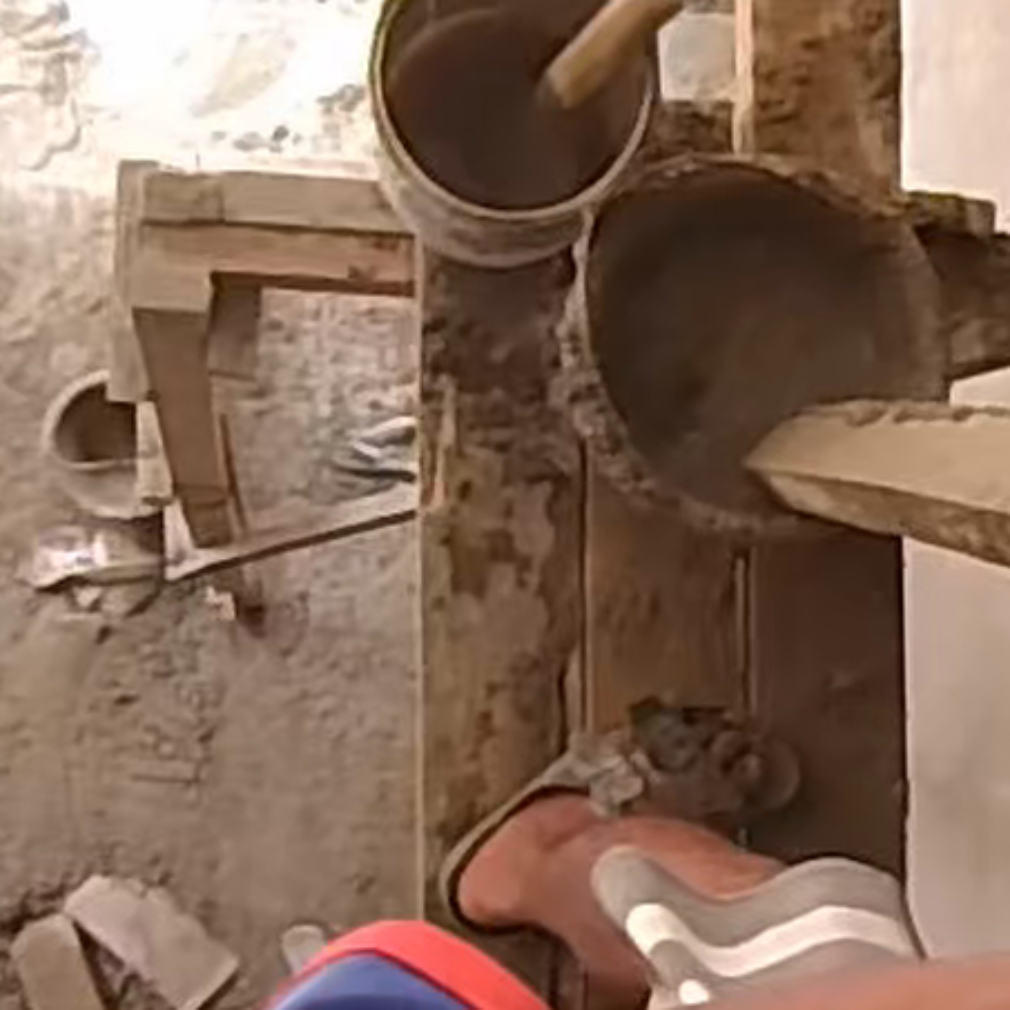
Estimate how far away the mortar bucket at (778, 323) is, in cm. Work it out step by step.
Endpoints: (561, 351), (950, 353)
True span ≈ 26.6 cm
Span in pixels = √((950 - 561)² + (353 - 351)²) = 389 px
Focal length ≈ 1770 px
Depth = focal length × true span / span in pixels = 1770 × 26.6 / 389 = 121.0 cm
